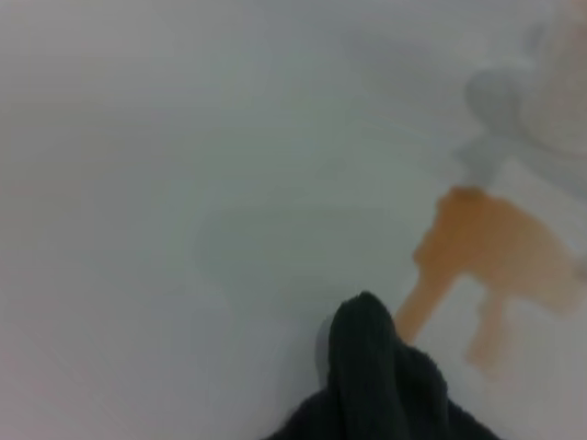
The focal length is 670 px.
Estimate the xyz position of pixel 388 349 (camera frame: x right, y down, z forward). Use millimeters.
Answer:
(37, 50, 258)

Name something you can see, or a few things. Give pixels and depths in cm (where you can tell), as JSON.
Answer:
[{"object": "water stains", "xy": [495, 259]}, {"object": "rag", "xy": [378, 428], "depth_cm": 23.2}]

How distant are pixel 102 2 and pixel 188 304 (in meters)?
0.23

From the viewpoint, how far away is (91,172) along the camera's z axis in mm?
327

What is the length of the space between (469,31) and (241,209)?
229mm

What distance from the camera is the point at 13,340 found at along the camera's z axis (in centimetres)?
26.4

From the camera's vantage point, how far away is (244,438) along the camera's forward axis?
0.25 meters

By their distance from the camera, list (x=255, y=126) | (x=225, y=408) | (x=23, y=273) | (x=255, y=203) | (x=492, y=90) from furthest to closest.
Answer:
(x=492, y=90) → (x=255, y=126) → (x=255, y=203) → (x=23, y=273) → (x=225, y=408)

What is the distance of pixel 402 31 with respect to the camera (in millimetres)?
445

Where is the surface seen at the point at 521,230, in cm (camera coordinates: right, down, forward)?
(11.6, 0.5, 34.2)

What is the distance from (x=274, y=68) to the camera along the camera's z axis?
401mm

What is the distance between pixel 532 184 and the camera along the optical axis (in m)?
0.36

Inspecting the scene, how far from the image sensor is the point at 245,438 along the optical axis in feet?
0.82

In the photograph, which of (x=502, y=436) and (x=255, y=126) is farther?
(x=255, y=126)

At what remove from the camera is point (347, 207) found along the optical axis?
0.34 meters

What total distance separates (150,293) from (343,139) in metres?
0.14

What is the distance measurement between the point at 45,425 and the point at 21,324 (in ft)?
0.15

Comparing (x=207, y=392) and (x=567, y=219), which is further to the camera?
(x=567, y=219)
